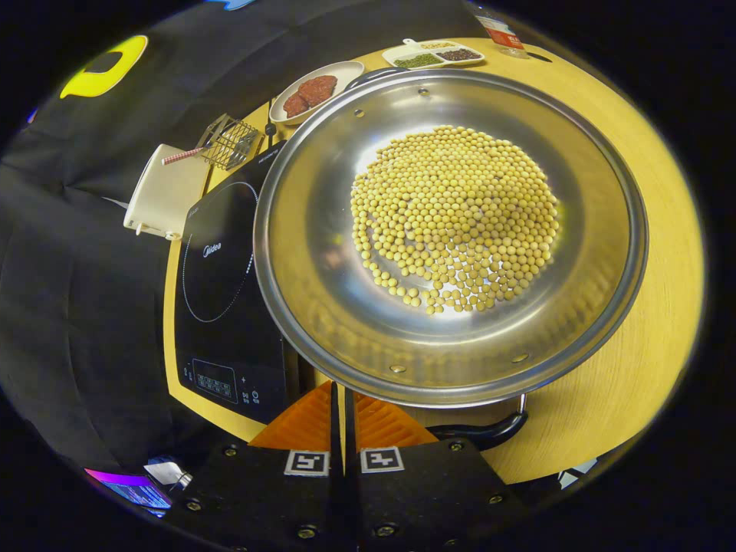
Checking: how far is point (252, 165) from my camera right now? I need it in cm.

About 26.7 centimeters.

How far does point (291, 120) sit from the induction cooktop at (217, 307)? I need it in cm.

About 32.6 centimeters.

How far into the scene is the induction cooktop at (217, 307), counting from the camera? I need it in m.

About 0.248 meters.

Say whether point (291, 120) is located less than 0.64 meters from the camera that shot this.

Yes.

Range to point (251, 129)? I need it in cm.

About 35.3 centimeters.

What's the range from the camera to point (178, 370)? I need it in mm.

About 289 millimeters.

